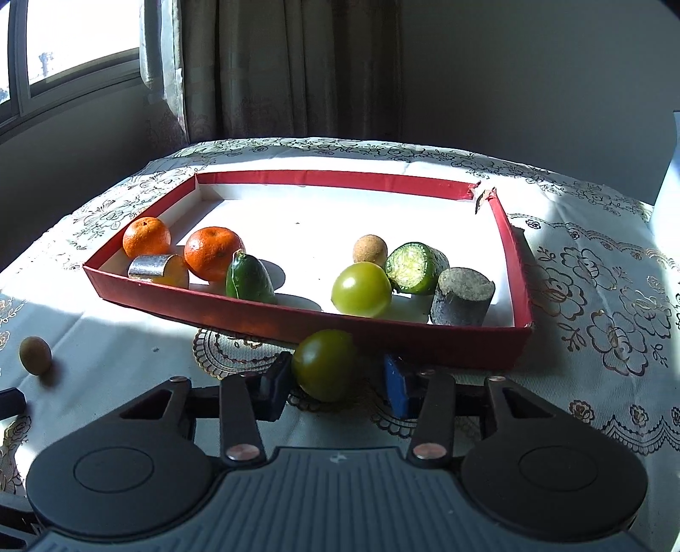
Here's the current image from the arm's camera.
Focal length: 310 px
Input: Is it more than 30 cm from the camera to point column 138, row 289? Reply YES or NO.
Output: NO.
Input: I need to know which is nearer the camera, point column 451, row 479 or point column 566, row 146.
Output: Point column 451, row 479.
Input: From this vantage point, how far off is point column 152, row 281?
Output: Roughly 18.5 cm.
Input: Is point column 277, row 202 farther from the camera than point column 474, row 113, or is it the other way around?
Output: Point column 474, row 113.
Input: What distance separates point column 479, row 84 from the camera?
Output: Roughly 89.4 cm.
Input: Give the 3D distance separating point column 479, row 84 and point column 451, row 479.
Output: Roughly 123.2 cm.
